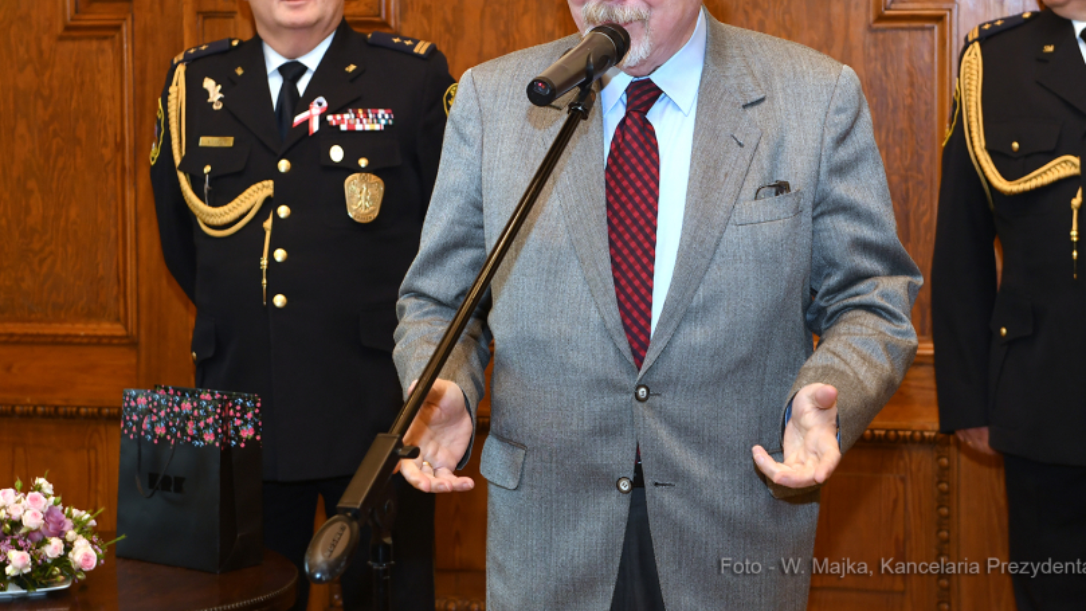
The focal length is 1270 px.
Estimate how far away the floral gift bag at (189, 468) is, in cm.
220.7
